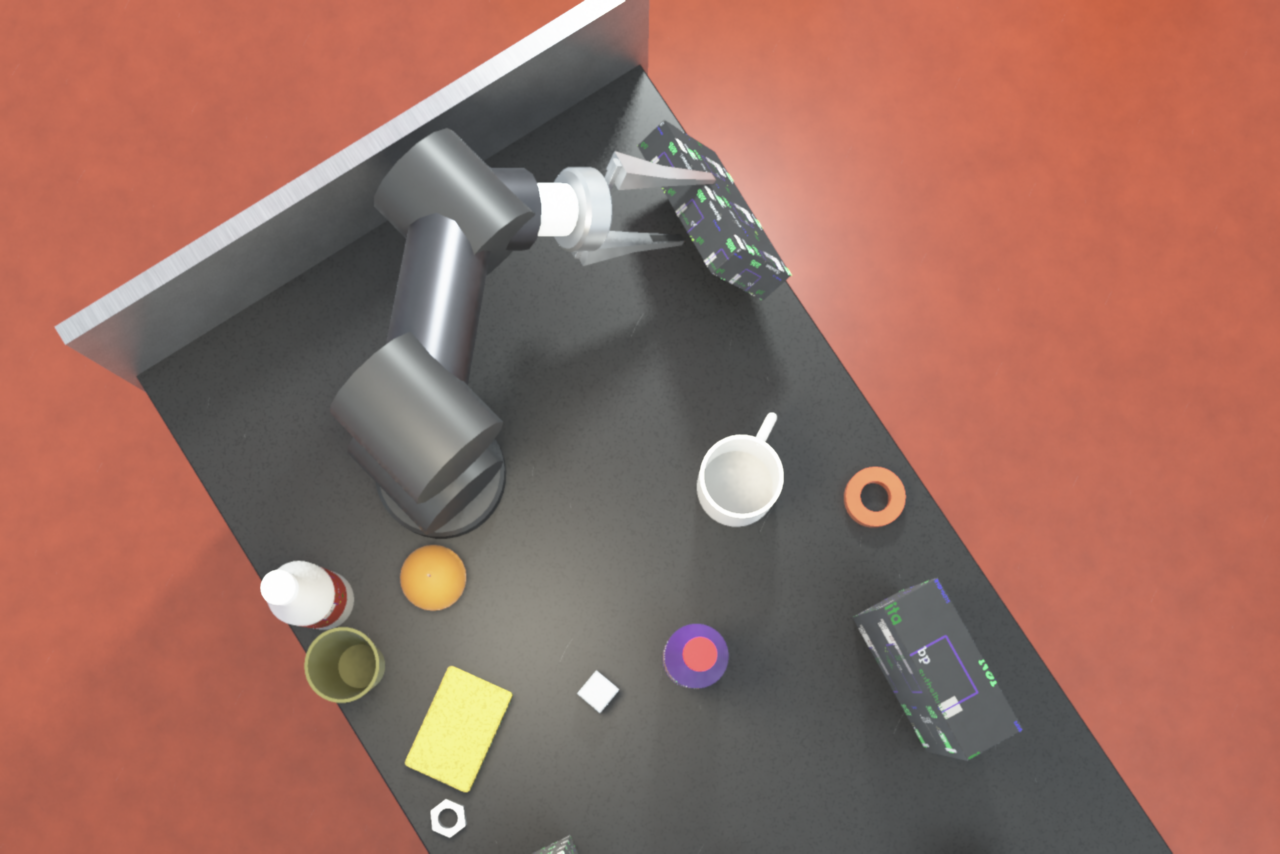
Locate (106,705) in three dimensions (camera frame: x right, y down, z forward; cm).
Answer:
(-80.2, 41.8, 259.3)

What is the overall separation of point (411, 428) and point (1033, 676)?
28.33 inches

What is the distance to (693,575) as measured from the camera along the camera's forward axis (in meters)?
1.768

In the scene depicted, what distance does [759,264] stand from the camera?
167.0cm

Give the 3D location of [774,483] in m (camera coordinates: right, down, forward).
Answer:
(0.137, 0.057, 1.754)

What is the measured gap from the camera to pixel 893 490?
1762 mm

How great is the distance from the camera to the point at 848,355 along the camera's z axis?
267.4 centimetres

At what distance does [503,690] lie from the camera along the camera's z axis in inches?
67.95

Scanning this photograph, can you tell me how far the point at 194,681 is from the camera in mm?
2598

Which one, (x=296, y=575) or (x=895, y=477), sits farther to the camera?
(x=895, y=477)

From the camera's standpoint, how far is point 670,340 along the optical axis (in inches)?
71.04

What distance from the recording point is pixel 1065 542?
8.632 ft

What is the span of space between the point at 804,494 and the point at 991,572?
931 mm

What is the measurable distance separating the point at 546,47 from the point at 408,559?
0.521 m

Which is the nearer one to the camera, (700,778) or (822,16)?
(700,778)

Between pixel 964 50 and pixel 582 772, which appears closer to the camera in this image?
pixel 582 772

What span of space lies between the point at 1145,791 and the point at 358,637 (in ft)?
4.595
